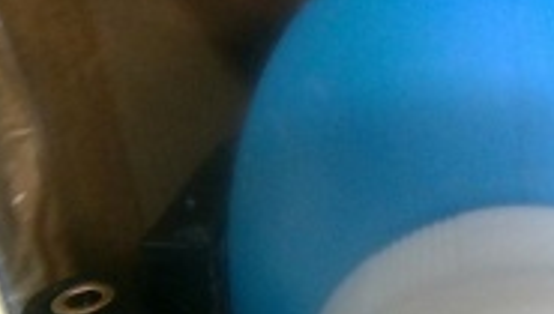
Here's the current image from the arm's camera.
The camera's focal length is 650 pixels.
What's the depth to the spot at pixel (366, 189)? Report lengths in millimeters. Roughly is fine. Return JSON.
Answer:
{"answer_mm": 72}
What's the depth to the spot at pixel (426, 207)? Report lengths in millimeters. Roughly is fine. Return JSON.
Answer:
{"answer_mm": 69}
What's the depth to the spot at pixel (408, 121)? Report lengths in millimeters. Roughly is fine. Return JSON.
Answer:
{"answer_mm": 70}
What's the depth to the spot at pixel (351, 249)? Report lengths in millimeters. Roughly is fine. Return JSON.
Answer:
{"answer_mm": 73}
What's the depth to the spot at pixel (513, 82)? Report lengths in millimeters. Roughly is fine. Return JSON.
Answer:
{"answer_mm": 67}
What's the depth to the spot at pixel (193, 285)? Report lengths in millimeters. Roughly is fine. Return JSON.
Answer:
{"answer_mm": 83}
Find the real distance, not the image one, between the spot at pixel (513, 82) and the spot at pixel (366, 189). Report lengths in millimeters. Roughly is fine. Return JSON.
Answer:
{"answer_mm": 20}
i need the depth for the spot at pixel (13, 13)
Report lengths in millimeters. Roughly is fine. Return JSON.
Answer:
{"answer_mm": 75}
